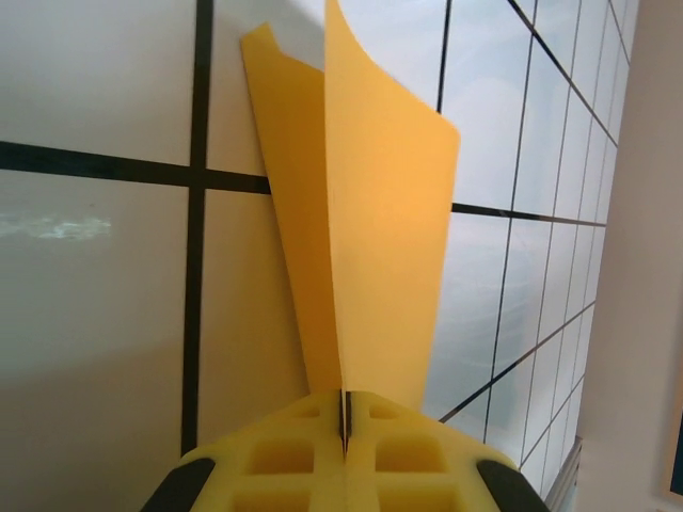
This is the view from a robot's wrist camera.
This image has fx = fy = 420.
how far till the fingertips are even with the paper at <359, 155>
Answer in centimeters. about 4.8 centimetres
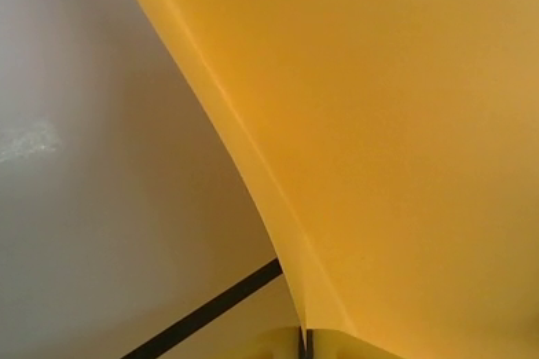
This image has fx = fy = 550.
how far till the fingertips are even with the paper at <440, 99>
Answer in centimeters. about 1.0 centimetres
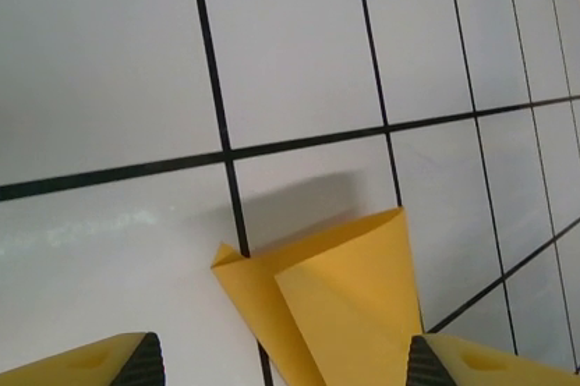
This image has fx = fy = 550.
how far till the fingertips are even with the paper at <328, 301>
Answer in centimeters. about 7.1 centimetres
